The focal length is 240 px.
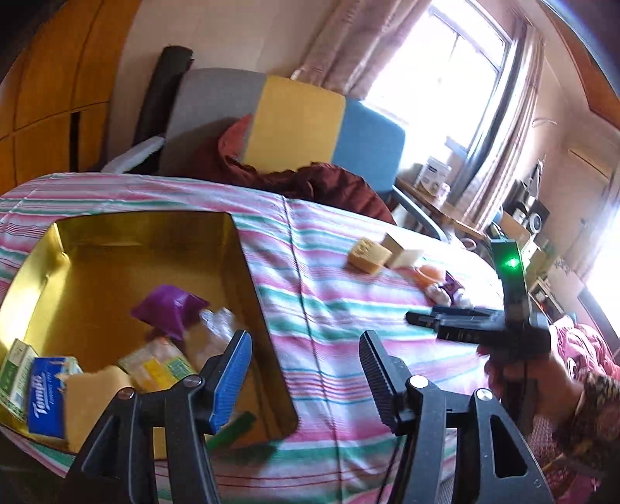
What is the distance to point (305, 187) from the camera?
70.9 centimetres

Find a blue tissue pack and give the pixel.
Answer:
(47, 396)

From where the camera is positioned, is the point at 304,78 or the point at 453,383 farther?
the point at 304,78

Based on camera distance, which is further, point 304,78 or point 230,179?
point 304,78

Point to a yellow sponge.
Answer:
[97,403]

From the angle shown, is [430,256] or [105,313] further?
[430,256]

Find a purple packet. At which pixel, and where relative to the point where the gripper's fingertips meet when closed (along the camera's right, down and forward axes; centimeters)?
[167, 310], offset (-11.7, 0.0, 4.5)

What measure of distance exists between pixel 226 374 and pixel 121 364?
13.9cm

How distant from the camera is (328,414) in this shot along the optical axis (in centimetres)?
18.1

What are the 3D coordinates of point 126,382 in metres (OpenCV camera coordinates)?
(-0.128, 0.080, 0.120)

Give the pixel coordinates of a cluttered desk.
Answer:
[437, 206]

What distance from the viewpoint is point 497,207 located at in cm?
144.4

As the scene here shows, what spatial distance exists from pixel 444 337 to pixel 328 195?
0.617 m

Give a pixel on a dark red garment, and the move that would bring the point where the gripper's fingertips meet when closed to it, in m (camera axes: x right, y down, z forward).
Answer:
(310,182), offset (0.017, -0.305, 0.572)

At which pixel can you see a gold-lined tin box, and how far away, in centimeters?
[244,272], 22.9 centimeters

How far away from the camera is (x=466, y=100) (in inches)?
45.75

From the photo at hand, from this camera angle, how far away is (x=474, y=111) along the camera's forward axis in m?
1.212

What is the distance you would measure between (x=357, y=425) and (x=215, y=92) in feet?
3.737

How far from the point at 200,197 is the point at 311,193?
38.4cm

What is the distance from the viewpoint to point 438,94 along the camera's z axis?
113.3 cm

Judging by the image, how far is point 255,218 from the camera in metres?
0.403

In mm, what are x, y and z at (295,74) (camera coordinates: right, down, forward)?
(-47, -984, 896)

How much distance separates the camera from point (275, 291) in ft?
0.923
